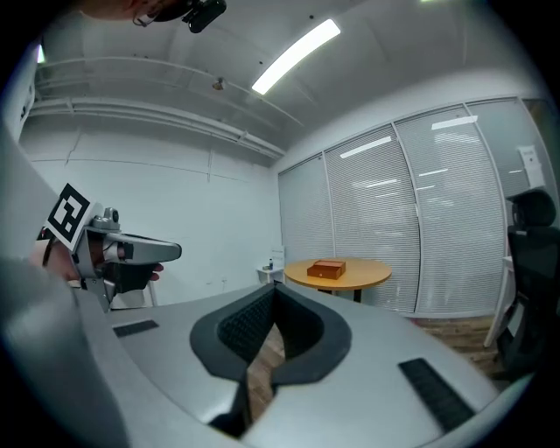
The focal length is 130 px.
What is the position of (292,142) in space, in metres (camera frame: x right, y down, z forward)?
(0.278, -1.639, 2.531)

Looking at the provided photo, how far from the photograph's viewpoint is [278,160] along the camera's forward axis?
2.837 metres

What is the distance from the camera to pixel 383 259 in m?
1.332

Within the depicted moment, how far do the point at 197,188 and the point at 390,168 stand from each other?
9.236ft

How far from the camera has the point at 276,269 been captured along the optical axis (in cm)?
241.7

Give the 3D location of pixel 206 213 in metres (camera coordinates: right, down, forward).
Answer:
(-1.212, -0.119, 2.020)

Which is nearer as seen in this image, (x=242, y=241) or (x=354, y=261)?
(x=354, y=261)

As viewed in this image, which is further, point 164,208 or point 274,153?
point 274,153

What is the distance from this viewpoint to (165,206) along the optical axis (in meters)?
1.618

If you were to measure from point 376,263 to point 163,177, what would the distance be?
9.886 ft

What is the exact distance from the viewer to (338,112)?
175.4cm

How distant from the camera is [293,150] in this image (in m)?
2.506

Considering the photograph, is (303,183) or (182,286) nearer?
(182,286)

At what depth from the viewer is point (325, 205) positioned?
199.7 cm

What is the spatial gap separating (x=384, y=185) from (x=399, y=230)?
1.895ft

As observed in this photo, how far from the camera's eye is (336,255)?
180.7 cm

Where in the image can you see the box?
(327, 269)

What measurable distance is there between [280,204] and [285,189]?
331 millimetres
